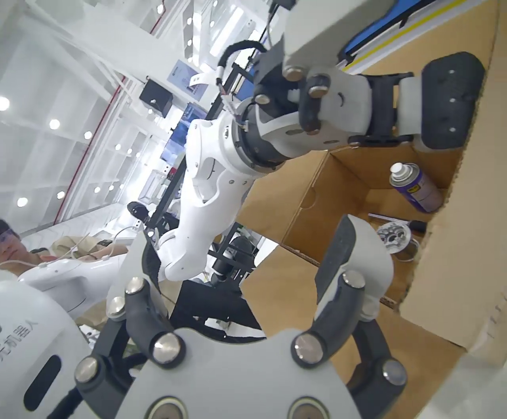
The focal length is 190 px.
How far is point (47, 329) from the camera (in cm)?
22.1
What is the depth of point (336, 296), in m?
0.071
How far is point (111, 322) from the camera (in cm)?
7.5
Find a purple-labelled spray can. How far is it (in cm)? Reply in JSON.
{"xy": [407, 178], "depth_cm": 26.5}
